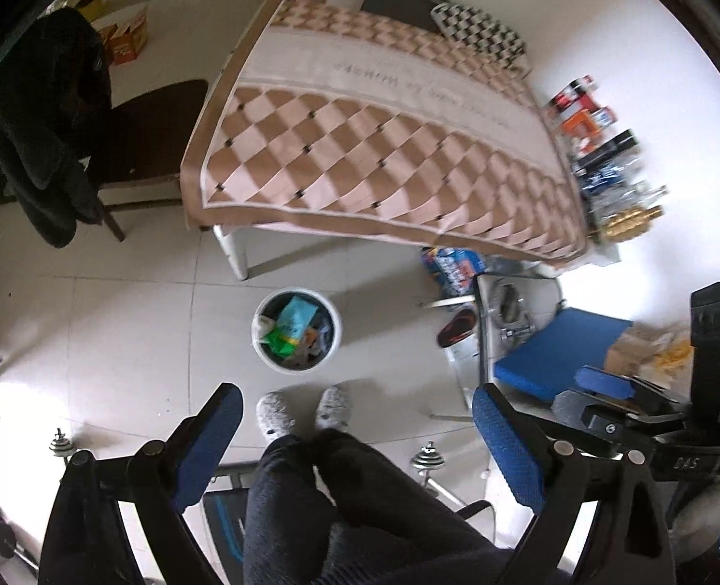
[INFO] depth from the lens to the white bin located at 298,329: 79.7cm
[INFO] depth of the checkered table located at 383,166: 43.2cm
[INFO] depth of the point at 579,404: 12.2cm
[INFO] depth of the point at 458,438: 117.2cm
